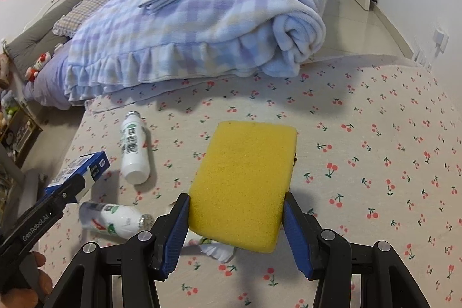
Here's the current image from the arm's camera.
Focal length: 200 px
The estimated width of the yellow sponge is 59 millimeters.
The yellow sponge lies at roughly 116 millimeters from the camera.
